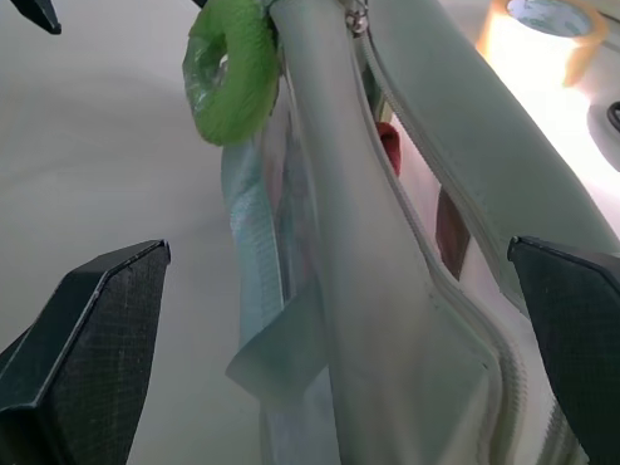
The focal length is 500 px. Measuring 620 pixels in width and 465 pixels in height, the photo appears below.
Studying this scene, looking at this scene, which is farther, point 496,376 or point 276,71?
point 276,71

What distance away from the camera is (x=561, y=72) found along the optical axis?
42.6 centimetres

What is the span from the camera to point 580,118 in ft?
1.392

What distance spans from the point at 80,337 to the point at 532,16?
498 millimetres

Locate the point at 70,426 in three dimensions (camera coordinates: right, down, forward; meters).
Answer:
(-0.030, 0.024, 0.060)

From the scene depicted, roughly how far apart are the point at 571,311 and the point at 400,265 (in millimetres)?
38

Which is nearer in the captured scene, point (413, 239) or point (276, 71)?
point (413, 239)

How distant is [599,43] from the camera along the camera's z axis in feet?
1.353

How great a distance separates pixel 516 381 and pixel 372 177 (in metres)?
0.056

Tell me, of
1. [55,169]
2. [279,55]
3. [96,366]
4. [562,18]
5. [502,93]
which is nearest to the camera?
[96,366]

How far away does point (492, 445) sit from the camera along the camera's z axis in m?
0.103

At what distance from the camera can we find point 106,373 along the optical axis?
69 millimetres

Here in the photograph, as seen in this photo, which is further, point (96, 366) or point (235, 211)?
point (235, 211)

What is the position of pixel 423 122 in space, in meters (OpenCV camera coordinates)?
(0.033, -0.032, 0.147)

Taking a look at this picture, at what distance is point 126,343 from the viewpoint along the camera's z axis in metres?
0.076

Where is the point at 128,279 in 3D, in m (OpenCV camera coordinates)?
(-0.029, 0.008, 0.079)

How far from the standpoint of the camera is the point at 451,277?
11.2cm

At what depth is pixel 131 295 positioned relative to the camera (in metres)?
0.079

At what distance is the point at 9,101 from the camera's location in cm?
39.5

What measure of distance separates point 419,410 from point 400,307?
21 mm

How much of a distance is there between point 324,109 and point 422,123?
0.031 m

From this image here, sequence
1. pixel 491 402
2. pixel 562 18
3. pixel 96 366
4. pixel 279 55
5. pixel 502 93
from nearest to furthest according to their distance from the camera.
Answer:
pixel 96 366, pixel 491 402, pixel 502 93, pixel 279 55, pixel 562 18
